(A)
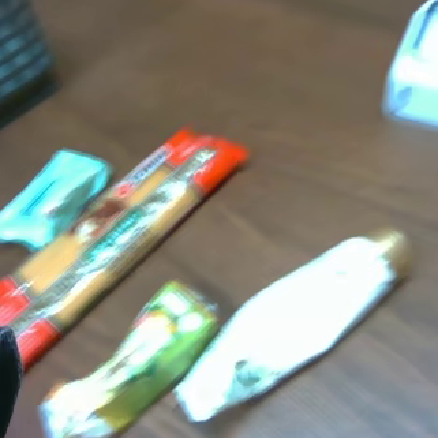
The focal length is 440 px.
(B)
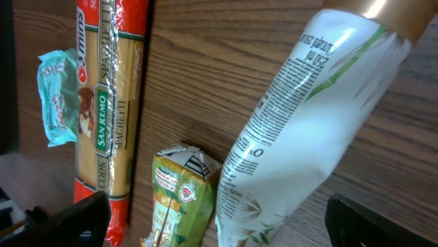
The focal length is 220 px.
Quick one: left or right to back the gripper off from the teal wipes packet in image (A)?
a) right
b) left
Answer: a
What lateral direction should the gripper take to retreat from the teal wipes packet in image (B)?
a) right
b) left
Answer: a
